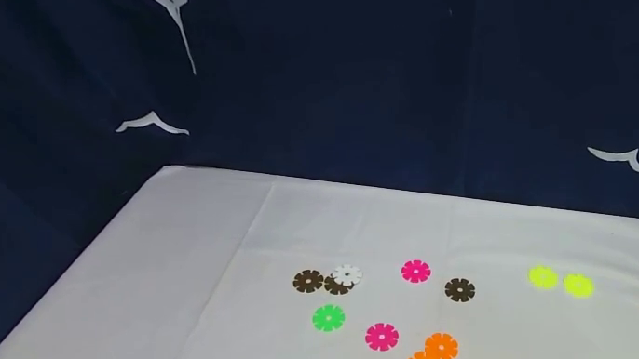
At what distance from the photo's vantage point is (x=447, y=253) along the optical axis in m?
0.49

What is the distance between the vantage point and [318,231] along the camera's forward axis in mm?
542

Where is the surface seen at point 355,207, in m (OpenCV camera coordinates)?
(0.046, 0.039, 0.569)

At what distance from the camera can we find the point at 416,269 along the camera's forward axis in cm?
47.4

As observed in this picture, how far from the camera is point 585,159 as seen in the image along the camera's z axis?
1.488 feet

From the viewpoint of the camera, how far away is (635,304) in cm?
39.8

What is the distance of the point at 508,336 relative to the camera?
1.295 ft

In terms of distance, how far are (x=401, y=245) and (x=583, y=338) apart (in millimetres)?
226

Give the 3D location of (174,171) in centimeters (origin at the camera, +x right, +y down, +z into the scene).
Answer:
(-19.1, -0.7, 66.4)

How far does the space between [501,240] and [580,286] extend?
0.346 feet

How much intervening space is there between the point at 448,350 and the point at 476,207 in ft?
0.74

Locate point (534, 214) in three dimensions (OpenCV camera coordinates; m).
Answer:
(0.268, 0.045, 0.520)

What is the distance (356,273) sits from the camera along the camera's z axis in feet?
1.58

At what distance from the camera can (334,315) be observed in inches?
17.50

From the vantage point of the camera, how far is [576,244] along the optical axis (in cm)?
47.3
